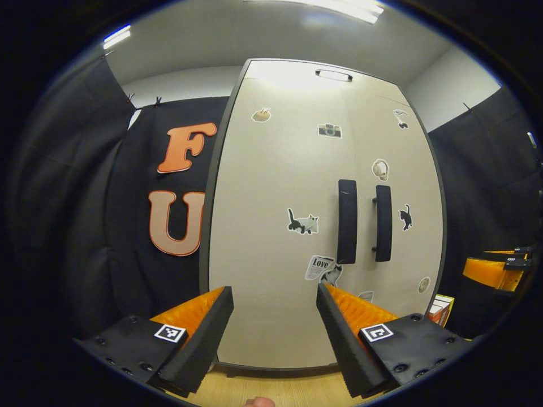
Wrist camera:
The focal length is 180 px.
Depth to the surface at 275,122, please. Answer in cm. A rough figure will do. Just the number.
35
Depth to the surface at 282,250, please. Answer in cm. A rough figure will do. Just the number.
29
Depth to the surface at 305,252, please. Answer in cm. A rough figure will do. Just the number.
29
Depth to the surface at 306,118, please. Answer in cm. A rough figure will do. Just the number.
36
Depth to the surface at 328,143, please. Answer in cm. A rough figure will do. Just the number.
34
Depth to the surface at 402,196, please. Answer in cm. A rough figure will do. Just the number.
31
